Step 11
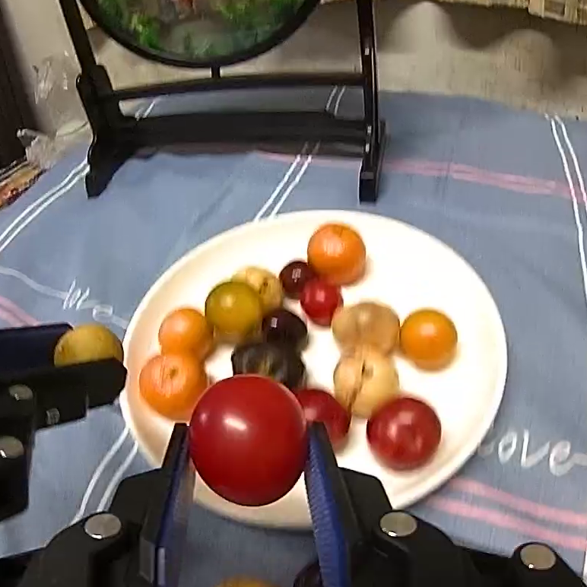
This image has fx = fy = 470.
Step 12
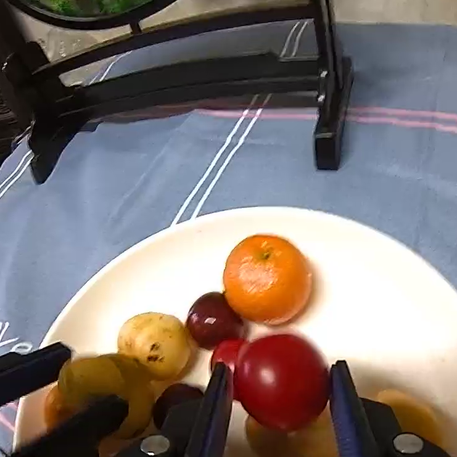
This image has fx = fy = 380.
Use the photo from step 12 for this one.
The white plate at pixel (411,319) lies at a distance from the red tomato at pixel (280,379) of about 9.4 cm.
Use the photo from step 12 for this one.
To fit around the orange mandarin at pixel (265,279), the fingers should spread 4.6 cm.
